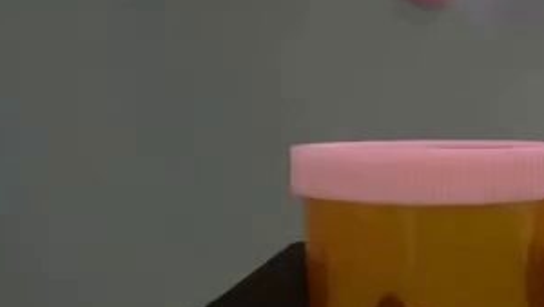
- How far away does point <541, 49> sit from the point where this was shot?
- Estimated at 32.8 centimetres.
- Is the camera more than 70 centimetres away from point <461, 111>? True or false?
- False
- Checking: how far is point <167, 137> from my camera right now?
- That's 27.0 centimetres.
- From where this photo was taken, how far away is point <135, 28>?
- Somewhere near 30.9 centimetres.
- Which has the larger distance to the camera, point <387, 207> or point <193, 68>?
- Point <193, 68> is more distant.
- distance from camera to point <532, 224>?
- I'd estimate 7.6 centimetres.
